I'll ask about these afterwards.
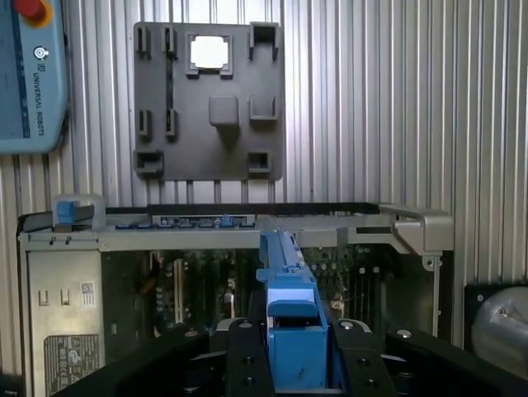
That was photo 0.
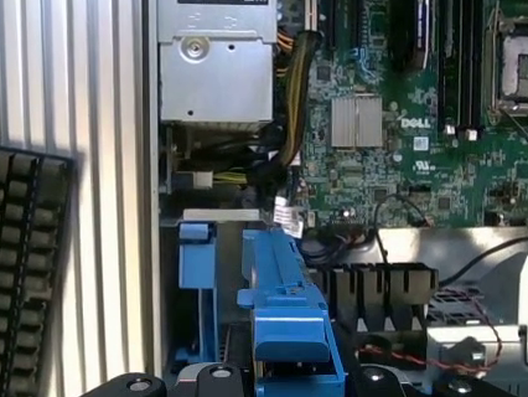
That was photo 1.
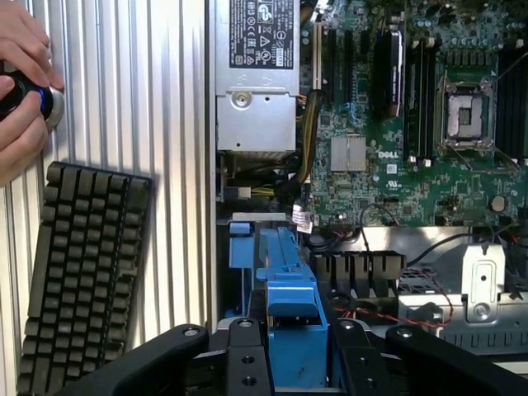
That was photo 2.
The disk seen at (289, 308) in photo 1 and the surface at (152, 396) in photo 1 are 0.048 metres apart.
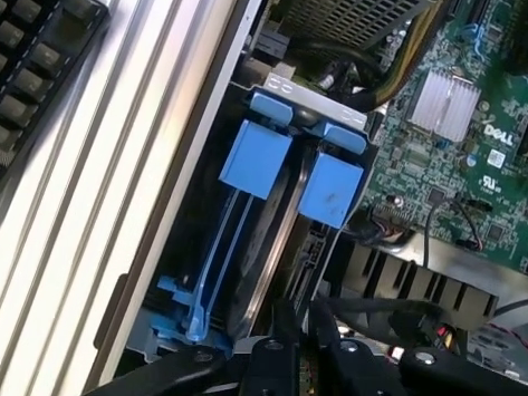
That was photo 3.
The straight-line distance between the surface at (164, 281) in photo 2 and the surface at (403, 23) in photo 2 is 0.417 metres.
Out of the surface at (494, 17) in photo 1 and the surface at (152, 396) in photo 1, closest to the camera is the surface at (152, 396) in photo 1.
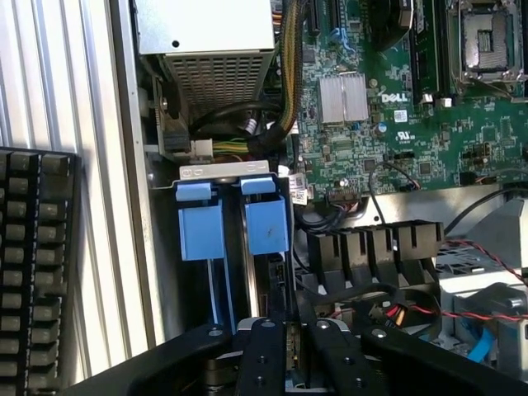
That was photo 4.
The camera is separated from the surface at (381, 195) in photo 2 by 0.419 metres.
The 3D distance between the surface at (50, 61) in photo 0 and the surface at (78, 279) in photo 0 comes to 0.283 metres.
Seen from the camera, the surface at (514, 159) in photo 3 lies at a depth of 0.340 metres.
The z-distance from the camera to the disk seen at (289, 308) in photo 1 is 0.135 metres.
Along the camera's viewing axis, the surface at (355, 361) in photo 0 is 0.084 metres out.
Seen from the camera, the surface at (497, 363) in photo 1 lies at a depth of 0.372 metres.
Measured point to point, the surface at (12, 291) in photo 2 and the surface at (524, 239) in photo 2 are 0.677 metres apart.
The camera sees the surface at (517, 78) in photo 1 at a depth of 0.437 metres.
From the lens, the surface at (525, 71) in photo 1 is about 0.438 metres away.
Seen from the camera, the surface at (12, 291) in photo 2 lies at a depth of 0.424 metres.
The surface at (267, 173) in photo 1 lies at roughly 0.358 metres from the camera.
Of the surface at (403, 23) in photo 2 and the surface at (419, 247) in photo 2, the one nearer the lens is the surface at (403, 23) in photo 2.
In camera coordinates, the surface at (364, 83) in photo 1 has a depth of 0.427 metres.
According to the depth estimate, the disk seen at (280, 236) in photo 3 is 0.186 metres from the camera.
